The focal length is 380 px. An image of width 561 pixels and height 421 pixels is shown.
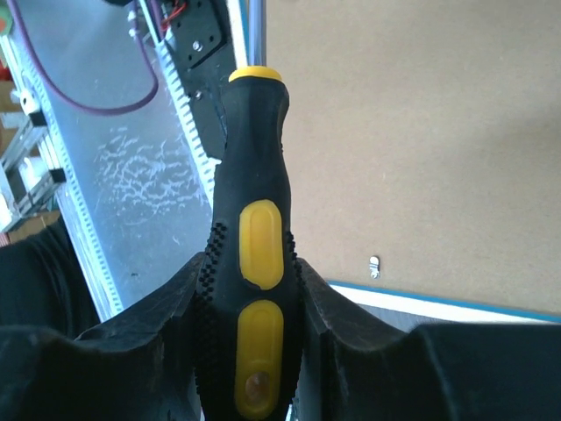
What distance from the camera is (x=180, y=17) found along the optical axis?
1.407 feet

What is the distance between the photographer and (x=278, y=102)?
4.43 inches

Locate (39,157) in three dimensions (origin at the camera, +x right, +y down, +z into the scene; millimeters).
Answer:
(-506, -111, 761)

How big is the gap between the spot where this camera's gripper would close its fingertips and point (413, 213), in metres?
0.21

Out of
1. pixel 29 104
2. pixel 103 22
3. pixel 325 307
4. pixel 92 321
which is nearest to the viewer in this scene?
pixel 325 307

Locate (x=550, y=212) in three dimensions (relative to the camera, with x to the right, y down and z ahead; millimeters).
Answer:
(183, 2, 266)

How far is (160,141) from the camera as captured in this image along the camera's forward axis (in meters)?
0.51

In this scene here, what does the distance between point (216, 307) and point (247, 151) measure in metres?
0.04

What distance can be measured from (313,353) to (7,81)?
277.8 centimetres

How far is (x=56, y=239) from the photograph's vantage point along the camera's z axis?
90.4cm

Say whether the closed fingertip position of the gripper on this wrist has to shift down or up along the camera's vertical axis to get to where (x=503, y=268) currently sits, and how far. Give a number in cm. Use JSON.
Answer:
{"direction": "down", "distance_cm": 2.4}

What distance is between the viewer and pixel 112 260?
67.6cm

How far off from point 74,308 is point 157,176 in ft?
1.76

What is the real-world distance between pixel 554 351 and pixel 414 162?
29.6 centimetres

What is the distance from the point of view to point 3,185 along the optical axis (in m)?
0.84

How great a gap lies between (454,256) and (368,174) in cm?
9.7

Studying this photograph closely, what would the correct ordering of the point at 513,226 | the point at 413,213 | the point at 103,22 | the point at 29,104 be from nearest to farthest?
the point at 513,226 → the point at 413,213 → the point at 103,22 → the point at 29,104

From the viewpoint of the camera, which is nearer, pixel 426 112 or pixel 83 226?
pixel 426 112

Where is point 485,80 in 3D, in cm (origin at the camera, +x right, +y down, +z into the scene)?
(14.1, -9.0, 27.1)

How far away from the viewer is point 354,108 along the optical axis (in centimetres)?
33.4

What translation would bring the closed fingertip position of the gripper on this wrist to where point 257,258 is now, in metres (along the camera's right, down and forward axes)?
(0.006, -0.008, -0.051)

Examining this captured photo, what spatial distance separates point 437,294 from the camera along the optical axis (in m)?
0.33

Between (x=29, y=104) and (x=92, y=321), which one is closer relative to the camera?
(x=29, y=104)

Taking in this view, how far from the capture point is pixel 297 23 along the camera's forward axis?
0.35m

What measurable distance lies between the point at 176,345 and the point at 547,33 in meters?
0.29

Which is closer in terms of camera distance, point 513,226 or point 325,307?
point 325,307

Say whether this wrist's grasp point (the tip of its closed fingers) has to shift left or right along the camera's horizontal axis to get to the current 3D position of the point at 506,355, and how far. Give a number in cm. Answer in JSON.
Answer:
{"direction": "right", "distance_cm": 3.1}
